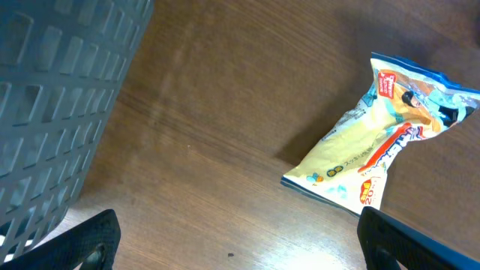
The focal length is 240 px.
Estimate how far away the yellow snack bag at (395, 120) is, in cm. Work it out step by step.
Actual size ~ 17.3 cm
Edge pixels: (336, 202), (432, 71)
Size in the image = sqrt((432 - 336)**2 + (202 - 71)**2) = 162 px
Depth = focal length * actual size / size in the image = 240 * 17.3 / 162 = 25.6 cm
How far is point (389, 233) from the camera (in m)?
0.08
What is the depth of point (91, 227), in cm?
7.9
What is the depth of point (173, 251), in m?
0.33
